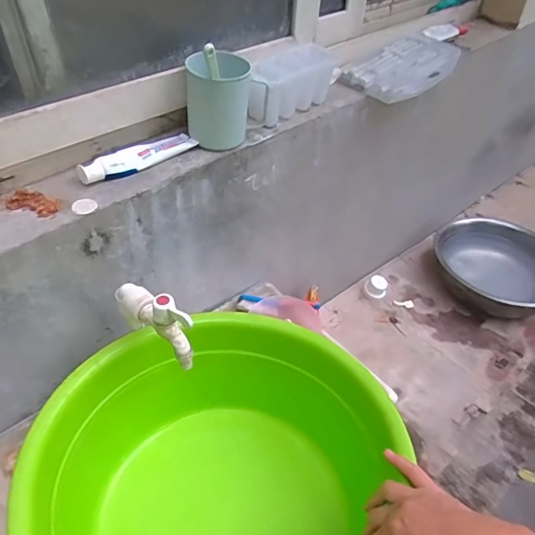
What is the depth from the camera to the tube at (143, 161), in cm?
63.2
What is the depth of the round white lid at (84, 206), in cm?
56.8
